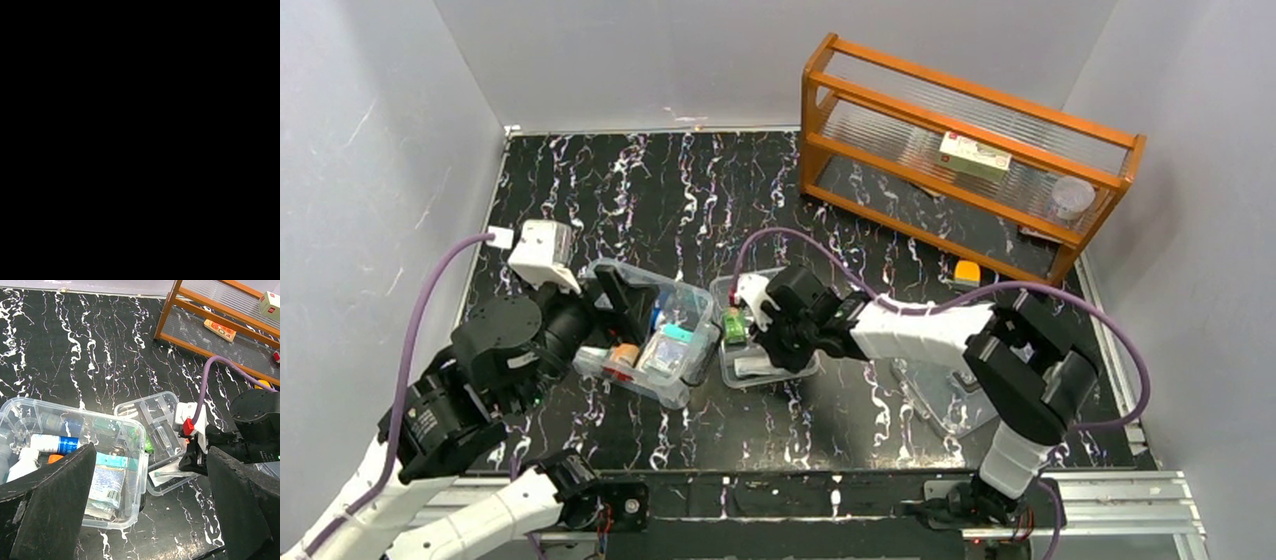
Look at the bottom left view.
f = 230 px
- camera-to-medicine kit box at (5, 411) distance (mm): 332
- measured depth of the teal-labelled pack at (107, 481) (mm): 393
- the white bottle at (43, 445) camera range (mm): 413
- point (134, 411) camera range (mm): 519
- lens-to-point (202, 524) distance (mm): 449
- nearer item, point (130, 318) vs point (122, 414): point (122, 414)
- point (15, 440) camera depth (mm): 424
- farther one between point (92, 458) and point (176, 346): point (176, 346)
